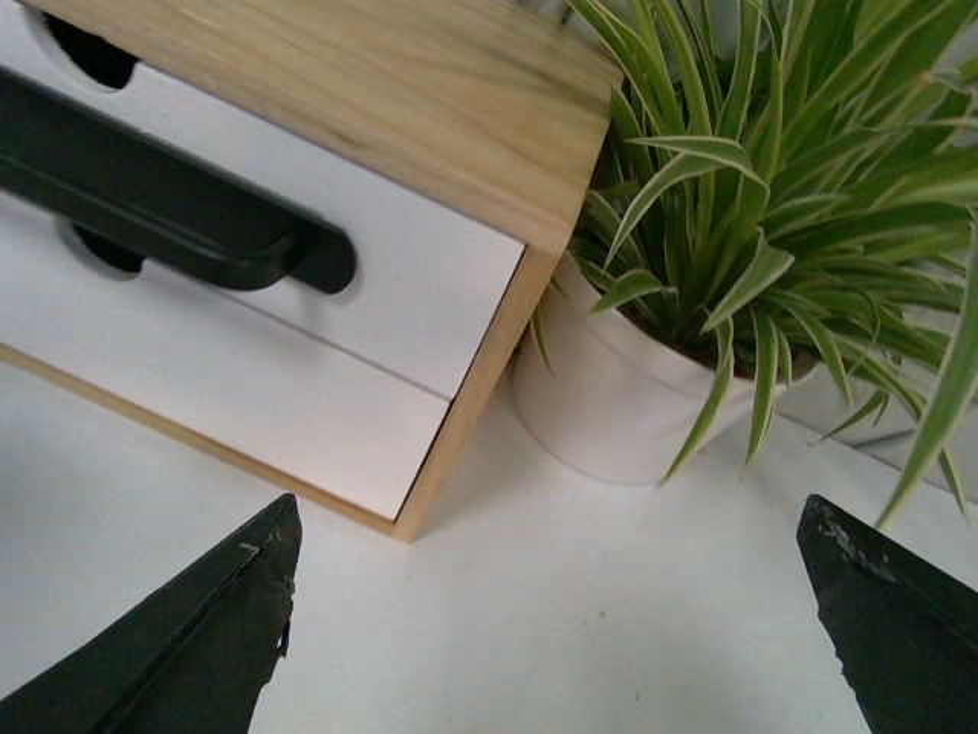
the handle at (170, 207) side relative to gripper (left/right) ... left
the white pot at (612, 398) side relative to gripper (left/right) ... right
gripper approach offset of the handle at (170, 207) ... 13.0 centimetres
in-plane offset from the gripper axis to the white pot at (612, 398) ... 6.4 centimetres right and 12.5 centimetres down
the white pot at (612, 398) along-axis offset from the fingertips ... 23.3 centimetres
